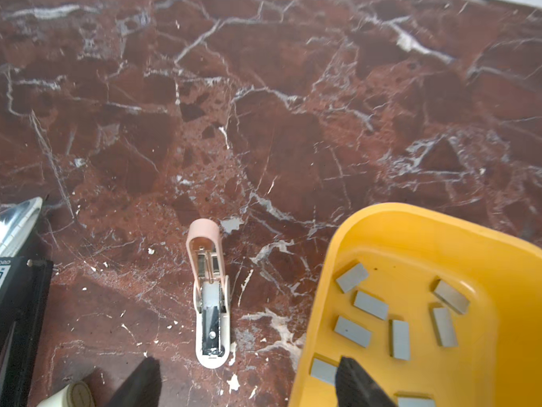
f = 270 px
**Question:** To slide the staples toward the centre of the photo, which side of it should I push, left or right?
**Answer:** right

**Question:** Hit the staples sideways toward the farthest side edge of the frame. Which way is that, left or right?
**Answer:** left

